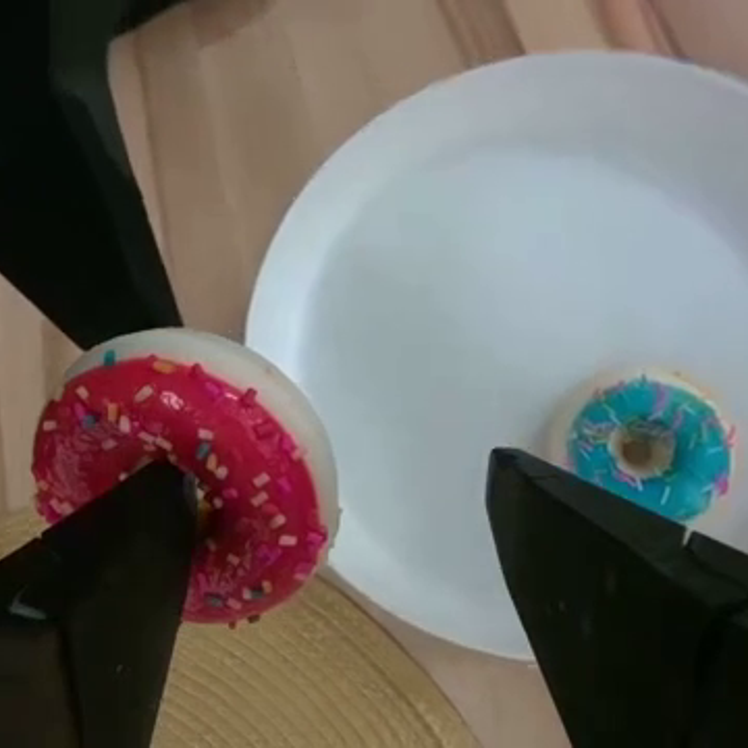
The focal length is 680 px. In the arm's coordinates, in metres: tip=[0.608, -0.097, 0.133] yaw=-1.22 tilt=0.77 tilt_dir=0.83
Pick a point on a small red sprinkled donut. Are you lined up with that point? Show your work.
Small red sprinkled donut: pixel (173, 395)
Going straight down, the gripper lands at: (356, 485)
Error right in the picture ≈ -0.016 m
Error up in the picture ≈ 0.010 m
Picture right, in the arm's axes = (cos(yaw), sin(yaw)) = (cos(-1.22), sin(-1.22)) = (0.344, -0.939)
Picture up, in the arm's axes = (-sin(yaw), cos(yaw)) = (0.939, 0.344)
Move = error right × picture right + error up × picture up = -0.016 × (0.344, -0.939) + 0.010 × (0.939, 0.344) = (0.004, 0.018) m
Target = tip + move = (0.608, -0.097) + (0.004, 0.018) = (0.612, -0.079) m
Distance to move = √(0.004² + 0.018²) = 0.018 m
Lined up (within 0.02 m)? 0.018 < 0.02, so yes
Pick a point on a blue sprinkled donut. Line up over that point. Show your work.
Blue sprinkled donut: pixel (643, 435)
Going straight down, the gripper lands at: (356, 485)
Error right in the picture ≈ 0.049 m
Error up in the picture ≈ 0.027 m
Picture right, in the arm's axes = (cos(yaw), sin(yaw)) = (cos(-1.22), sin(-1.22)) = (0.344, -0.939)
Picture up, in the arm's axes = (-sin(yaw), cos(yaw)) = (0.939, 0.344)
Move = error right × picture right + error up × picture up = 0.049 × (0.344, -0.939) + 0.027 × (0.939, 0.344) = (0.042, -0.037) m
Target = tip + move = (0.608, -0.097) + (0.042, -0.037) = (0.650, -0.134) m
Distance to move = √(0.042² + (-0.037)²) = 0.056 m
Lined up before the move (within 0.02 m)? 0.056 ≥ 0.02, so no
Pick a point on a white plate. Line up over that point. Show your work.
White plate: pixel (589, 217)
Going straight down, the gripper lands at: (356, 485)
Error right in the picture ≈ 0.044 m
Error up in the picture ≈ 0.106 m
Picture right, in the arm's axes = (cos(yaw), sin(yaw)) = (cos(-1.22), sin(-1.22)) = (0.344, -0.939)
Picture up, in the arm's axes = (-sin(yaw), cos(yaw)) = (0.939, 0.344)
Move = error right × picture right + error up × picture up = 0.044 × (0.344, -0.939) + 0.106 × (0.939, 0.344) = (0.115, -0.005) m
Target = tip + move = (0.608, -0.097) + (0.115, -0.005) = (0.723, -0.102) m
Distance to move = √(0.115² + (-0.005)²) = 0.115 m
Lined up before the move (within 0.02 m)? 0.115 ≥ 0.02, so no
